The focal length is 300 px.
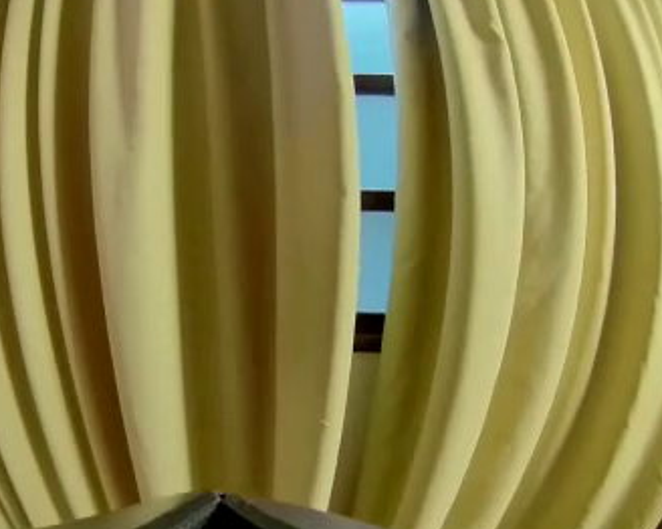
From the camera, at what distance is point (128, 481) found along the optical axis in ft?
1.599

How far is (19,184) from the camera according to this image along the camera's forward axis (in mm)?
410

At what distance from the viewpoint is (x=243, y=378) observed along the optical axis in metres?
0.550

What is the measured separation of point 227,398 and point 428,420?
39.6cm

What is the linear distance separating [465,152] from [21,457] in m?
1.235

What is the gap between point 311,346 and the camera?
493 mm

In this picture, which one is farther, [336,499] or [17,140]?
[336,499]

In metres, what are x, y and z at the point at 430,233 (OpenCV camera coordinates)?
(0.169, -0.055, 0.547)

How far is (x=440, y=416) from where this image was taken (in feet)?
1.717

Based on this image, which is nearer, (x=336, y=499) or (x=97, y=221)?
(x=97, y=221)

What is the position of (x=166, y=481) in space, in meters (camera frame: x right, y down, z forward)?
(-0.315, 0.446, 0.457)

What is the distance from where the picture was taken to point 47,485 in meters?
0.458

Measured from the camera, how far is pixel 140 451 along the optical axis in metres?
0.433

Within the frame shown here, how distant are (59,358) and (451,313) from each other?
788 millimetres

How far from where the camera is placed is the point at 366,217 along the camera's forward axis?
68.5 centimetres

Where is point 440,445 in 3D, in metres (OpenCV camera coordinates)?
(0.220, 0.311, 0.512)

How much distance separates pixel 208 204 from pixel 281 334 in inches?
10.32

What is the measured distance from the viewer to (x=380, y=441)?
1.958ft

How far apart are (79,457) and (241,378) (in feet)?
1.641

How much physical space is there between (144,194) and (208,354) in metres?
0.316
